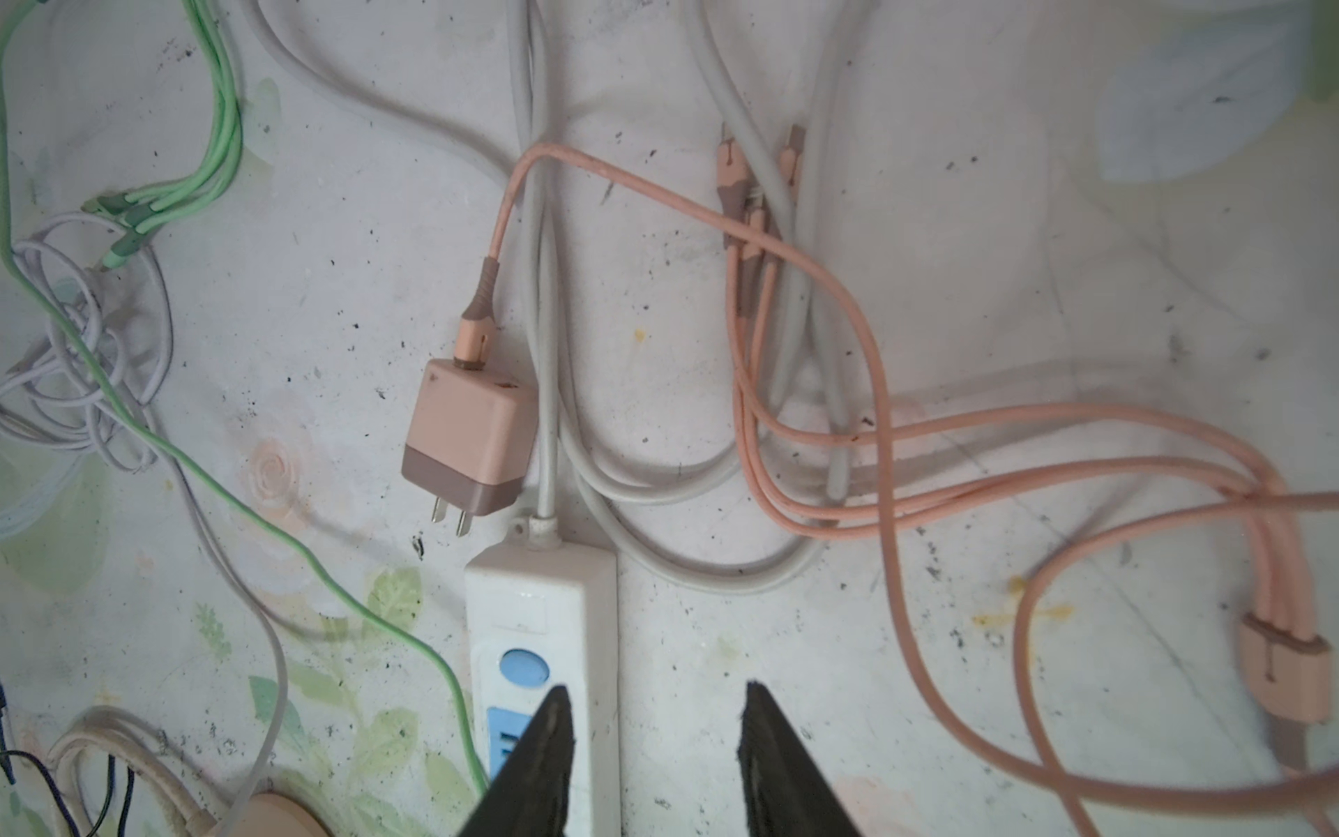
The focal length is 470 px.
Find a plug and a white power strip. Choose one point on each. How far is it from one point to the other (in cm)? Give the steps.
Plug: at (476, 413), depth ≈ 16.7 cm
White power strip: at (541, 600), depth ≈ 16.2 cm
Offset in the image plane ≈ 6.5 cm
Depth offset = 16.7 - 16.2 = 0.5 cm
Distance = √(offset in the image plane² + depth offset²) = √(6.5² + 0.5²) = 6.5 cm
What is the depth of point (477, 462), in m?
0.169
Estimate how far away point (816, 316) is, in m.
0.144
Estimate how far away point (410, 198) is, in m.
0.195
